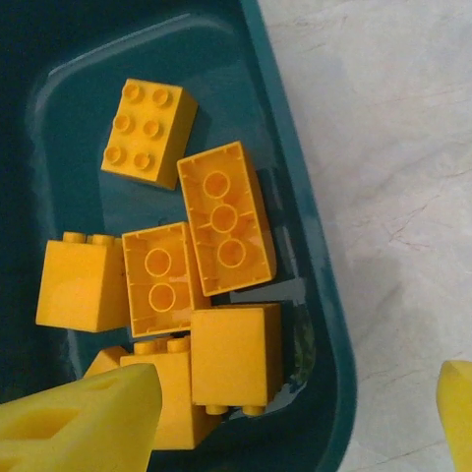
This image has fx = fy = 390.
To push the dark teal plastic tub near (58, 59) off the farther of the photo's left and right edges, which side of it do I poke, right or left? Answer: left
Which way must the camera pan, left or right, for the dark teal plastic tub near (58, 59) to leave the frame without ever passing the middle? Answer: right
